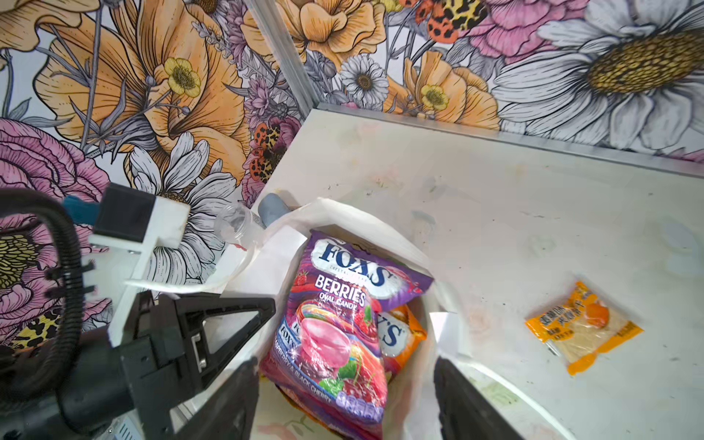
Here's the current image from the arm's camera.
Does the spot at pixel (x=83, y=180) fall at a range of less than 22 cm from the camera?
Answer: No
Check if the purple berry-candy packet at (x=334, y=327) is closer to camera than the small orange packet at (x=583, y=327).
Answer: Yes
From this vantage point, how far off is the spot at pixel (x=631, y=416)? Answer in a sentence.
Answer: I'd estimate 29.9 cm.
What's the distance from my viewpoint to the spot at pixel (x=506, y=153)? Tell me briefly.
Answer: Around 47.1 cm.
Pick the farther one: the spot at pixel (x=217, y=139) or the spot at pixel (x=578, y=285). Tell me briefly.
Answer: The spot at pixel (x=217, y=139), I'd say.
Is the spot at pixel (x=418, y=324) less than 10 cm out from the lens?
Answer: No
